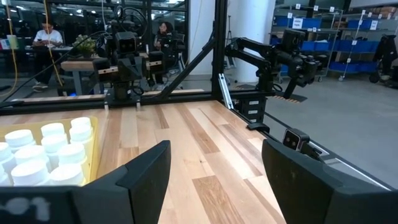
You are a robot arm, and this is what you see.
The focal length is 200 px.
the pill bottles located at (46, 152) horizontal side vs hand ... Left.
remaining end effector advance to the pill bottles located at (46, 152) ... 18.6 cm.
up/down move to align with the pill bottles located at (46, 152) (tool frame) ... 11.4 cm down.
